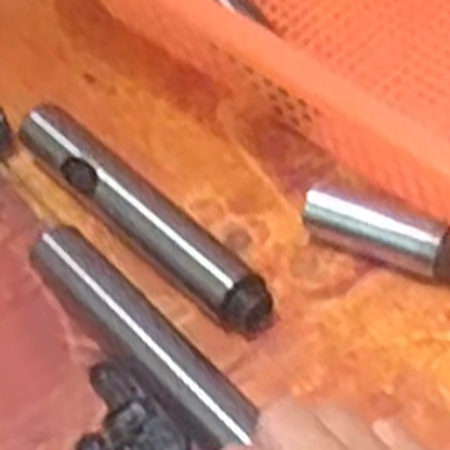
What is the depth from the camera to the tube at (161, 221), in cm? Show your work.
Opposite edges: (28, 114), (268, 325)
True size across the view ≈ 14.3 cm
Apparent size = √((268 - 28)² + (325 - 114)²) = 320 px
Focal length ≈ 1140 px
Distance from the camera = focal length · true size / apparent size = 1140 · 14.3 / 320 = 50.9 cm
